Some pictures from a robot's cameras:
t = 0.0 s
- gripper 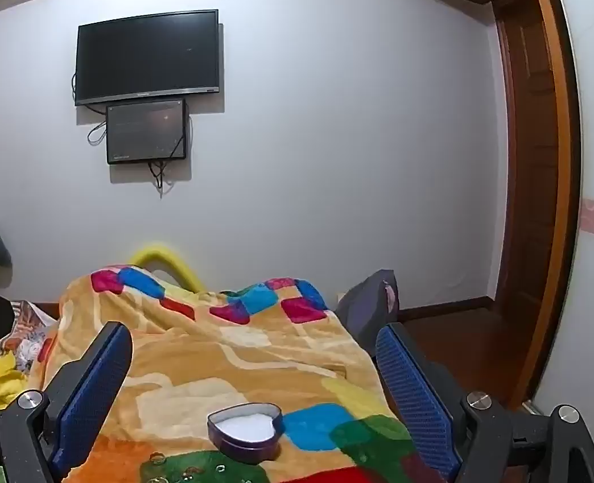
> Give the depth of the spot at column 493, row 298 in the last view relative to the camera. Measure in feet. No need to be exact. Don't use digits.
Seven feet.
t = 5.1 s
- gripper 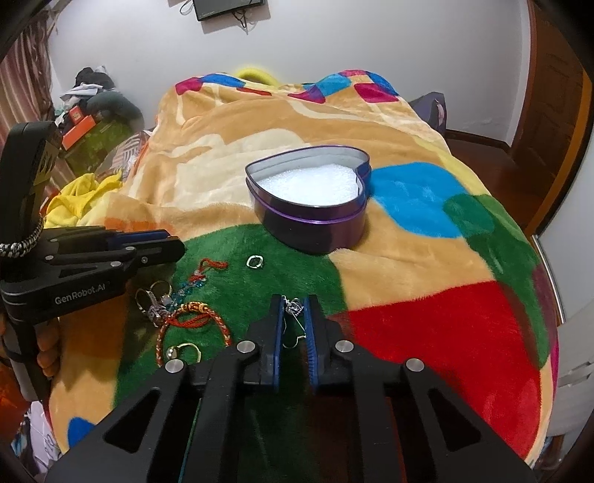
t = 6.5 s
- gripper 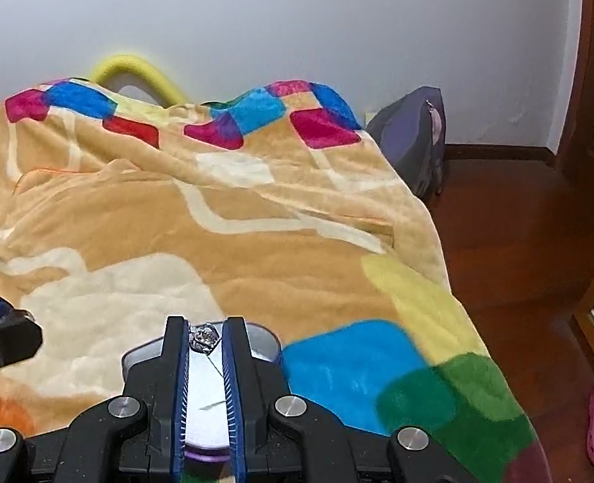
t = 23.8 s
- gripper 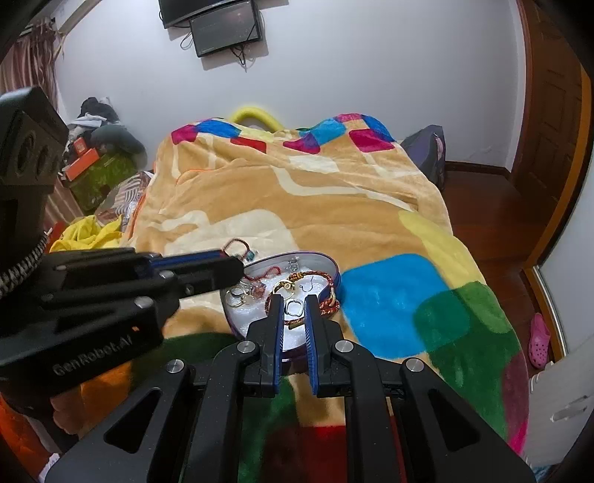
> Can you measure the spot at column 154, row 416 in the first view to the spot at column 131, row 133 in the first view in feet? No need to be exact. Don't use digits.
Five feet.
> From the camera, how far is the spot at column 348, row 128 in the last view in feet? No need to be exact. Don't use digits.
Two feet.
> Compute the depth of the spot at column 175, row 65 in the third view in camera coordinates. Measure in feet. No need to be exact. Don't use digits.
Four feet.
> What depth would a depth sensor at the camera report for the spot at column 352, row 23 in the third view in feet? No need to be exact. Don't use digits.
Four feet.
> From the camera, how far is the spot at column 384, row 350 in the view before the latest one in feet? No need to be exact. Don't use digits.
One foot.
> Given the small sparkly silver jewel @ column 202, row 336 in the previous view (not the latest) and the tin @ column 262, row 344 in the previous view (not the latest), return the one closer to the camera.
The small sparkly silver jewel.
